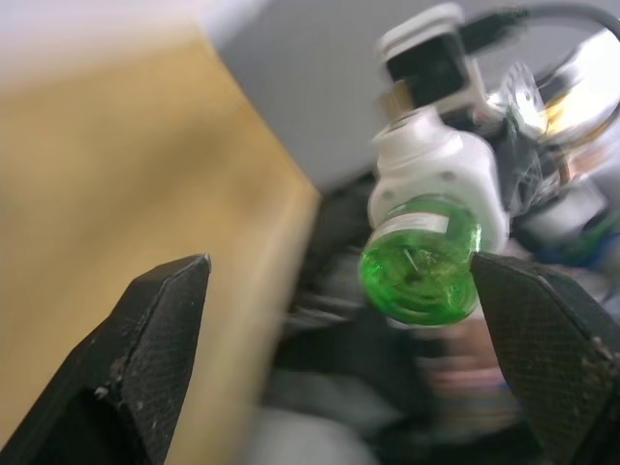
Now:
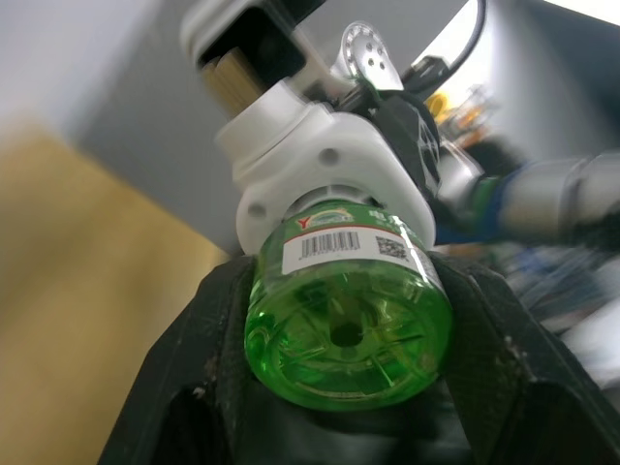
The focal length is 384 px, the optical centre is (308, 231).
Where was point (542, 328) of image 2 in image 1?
on the gripper
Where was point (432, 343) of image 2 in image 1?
on the gripper
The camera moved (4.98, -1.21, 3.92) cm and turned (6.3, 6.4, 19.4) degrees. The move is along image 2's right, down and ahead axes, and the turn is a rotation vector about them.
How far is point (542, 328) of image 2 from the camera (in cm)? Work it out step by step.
Same point in image 1: it moves with the camera, so can't triangulate
Depth by eye ≈ 6.4 cm
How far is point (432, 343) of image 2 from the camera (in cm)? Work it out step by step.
Same point in image 1: it moves with the camera, so can't triangulate
Depth by eye ≈ 7.8 cm
